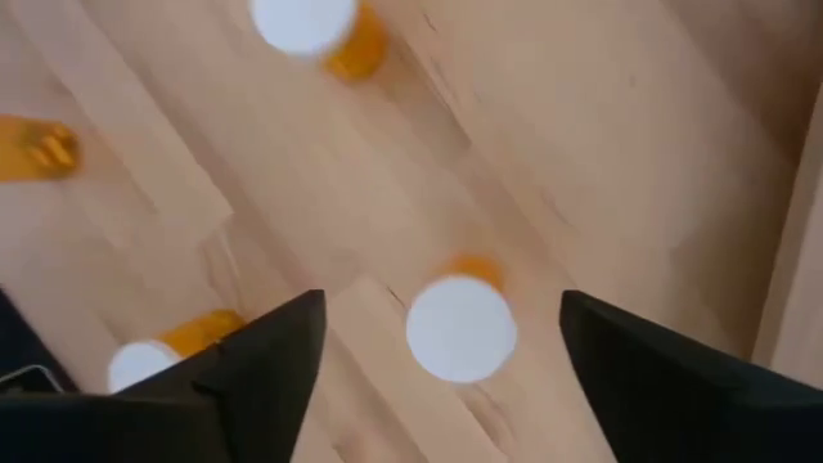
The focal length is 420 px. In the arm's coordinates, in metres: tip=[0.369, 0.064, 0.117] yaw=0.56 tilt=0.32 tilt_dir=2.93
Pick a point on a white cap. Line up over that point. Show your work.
White cap: pixel (461, 328)
Where the gripper would land: (479, 238)
Offset right in the picture ≈ -0.002 m
Offset up in the picture ≈ -0.028 m
Picture right, in the arm's axes = (cos(yaw), sin(yaw)) = (cos(0.56), sin(0.56)) = (0.847, 0.531)
Picture up, in the arm's axes = (-sin(yaw), cos(yaw)) = (-0.531, 0.847)
Move = offset right × picture right + offset up × picture up = -0.002 × (0.847, 0.531) + (-0.028) × (-0.531, 0.847) = (0.013, -0.025) m
Goal = tip + move = (0.369, 0.064) + (0.013, -0.025) = (0.382, 0.039) m
Length of the move = √(0.013² + (-0.025)²) = 0.028 m
Lined up before moving (within 0.02 m)? 0.028 ≥ 0.02, so no
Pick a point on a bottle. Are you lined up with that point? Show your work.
Bottle: pixel (327, 32)
Where the gripper would land: (479, 238)
Offset right in the picture ≈ -0.058 m
Offset up in the picture ≈ 0.090 m
Picture right, in the arm's axes = (cos(yaw), sin(yaw)) = (cos(0.56), sin(0.56)) = (0.847, 0.531)
Picture up, in the arm's axes = (-sin(yaw), cos(yaw)) = (-0.531, 0.847)
Move = offset right × picture right + offset up × picture up = -0.058 × (0.847, 0.531) + 0.090 × (-0.531, 0.847) = (-0.097, 0.045) m
Goal = tip + move = (0.369, 0.064) + (-0.097, 0.045) = (0.272, 0.109) m
Length of the move = √((-0.097)² + 0.045²) = 0.107 m
Lined up (within 0.02 m)? 0.107 ≥ 0.02, so no
